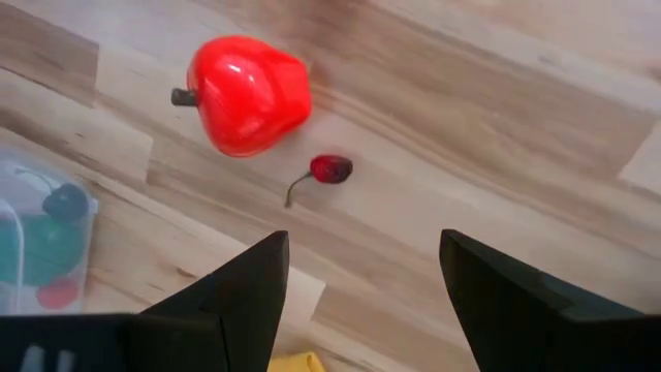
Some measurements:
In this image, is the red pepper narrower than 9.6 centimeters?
yes
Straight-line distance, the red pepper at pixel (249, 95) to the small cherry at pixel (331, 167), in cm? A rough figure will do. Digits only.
6
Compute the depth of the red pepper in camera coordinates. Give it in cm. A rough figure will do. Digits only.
15
